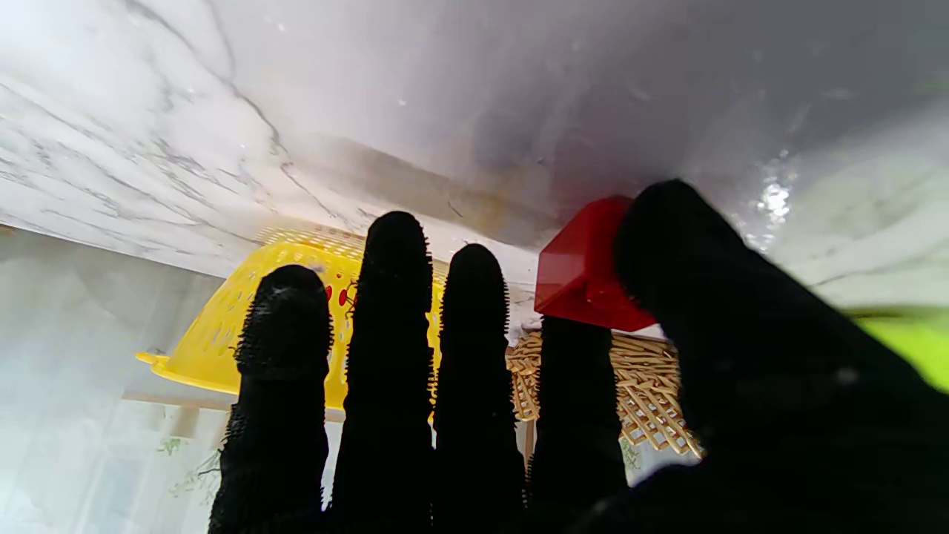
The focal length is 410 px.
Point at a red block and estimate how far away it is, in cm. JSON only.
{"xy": [581, 295], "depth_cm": 9.4}
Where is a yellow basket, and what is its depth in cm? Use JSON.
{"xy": [324, 249], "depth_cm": 19.2}
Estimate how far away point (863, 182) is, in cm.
7.8
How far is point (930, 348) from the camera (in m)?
0.132
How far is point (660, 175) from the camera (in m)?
0.089
